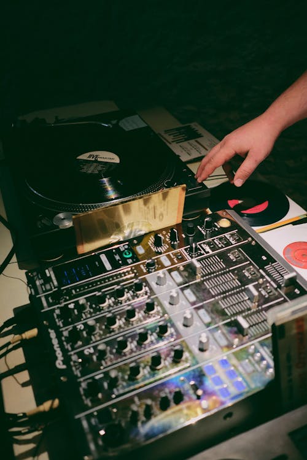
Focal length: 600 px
1. Guess the length of the red record label at (250, 210).
~0.08 m
2. How far off is the red record label at (250, 210) from whoever took this picture?
~1.24 m
3. How long would the vinyl record at (91, 165) be if I held it up to a ruler?
~0.30 m
4. Distance of the vinyl record at (91, 165) relative to the red record label at (250, 210)?
~0.34 m
